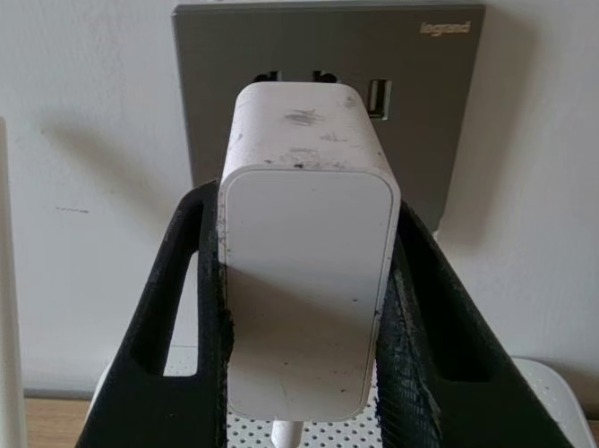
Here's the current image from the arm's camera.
The dark grey wall socket has a depth from the camera of 6.1in.
The white adapter has a depth from the camera of 3.7in.
The white adapter is roughly 1.2in across.
The longest side of the white adapter is approximately 2.8in.
